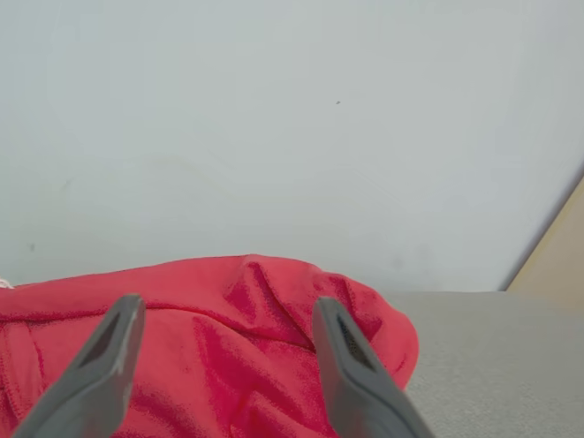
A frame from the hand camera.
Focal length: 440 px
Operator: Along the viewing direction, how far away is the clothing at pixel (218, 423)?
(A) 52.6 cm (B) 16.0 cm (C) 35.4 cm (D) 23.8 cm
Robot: B
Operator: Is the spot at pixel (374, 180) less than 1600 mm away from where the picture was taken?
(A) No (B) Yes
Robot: B
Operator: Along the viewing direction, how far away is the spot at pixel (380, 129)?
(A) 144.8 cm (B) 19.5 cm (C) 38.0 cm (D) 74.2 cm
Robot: D
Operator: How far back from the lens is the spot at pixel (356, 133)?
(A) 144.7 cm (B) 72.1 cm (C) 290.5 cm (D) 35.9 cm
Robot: B
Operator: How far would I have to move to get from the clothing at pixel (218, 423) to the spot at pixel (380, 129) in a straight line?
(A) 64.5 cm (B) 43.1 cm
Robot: A
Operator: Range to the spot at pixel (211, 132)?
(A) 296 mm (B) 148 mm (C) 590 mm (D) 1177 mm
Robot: C
